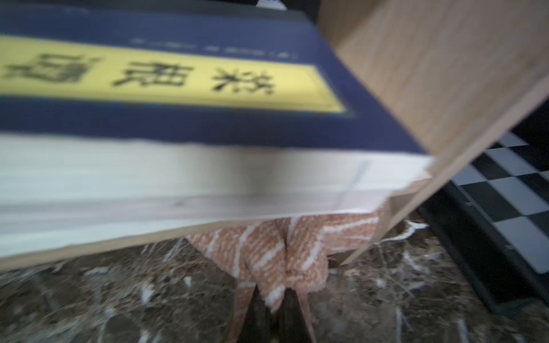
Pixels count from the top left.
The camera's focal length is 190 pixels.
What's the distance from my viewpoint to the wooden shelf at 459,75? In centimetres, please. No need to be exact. I'd estimate 7 centimeters.
